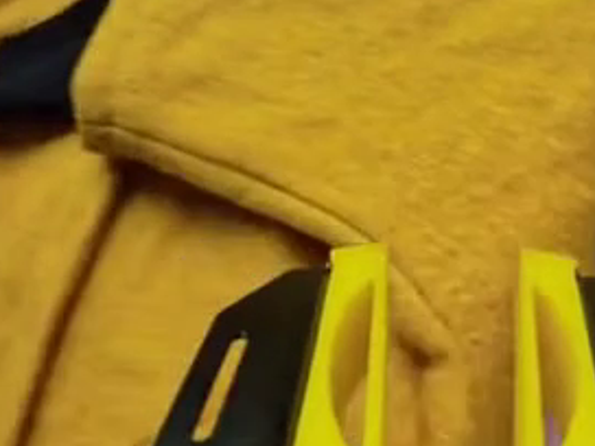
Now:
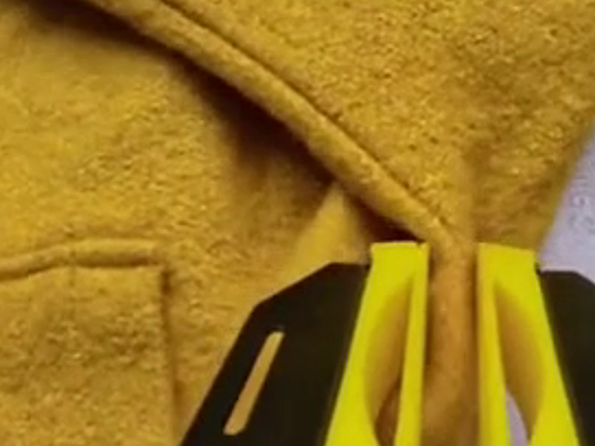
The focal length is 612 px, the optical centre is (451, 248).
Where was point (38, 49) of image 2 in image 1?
[183, 244]
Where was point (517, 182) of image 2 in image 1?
hidden
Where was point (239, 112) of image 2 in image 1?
hidden
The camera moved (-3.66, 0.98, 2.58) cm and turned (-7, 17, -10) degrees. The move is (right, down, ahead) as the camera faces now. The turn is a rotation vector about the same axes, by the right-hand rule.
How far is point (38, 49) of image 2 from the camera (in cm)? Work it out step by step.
Same point in image 1: (183, 244)
Lens distortion: too large to triangulate
Estimated depth ~ 15.1 cm
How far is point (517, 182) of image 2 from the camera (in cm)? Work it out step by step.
Same point in image 1: hidden, so can't triangulate
Estimated depth ~ 14.4 cm
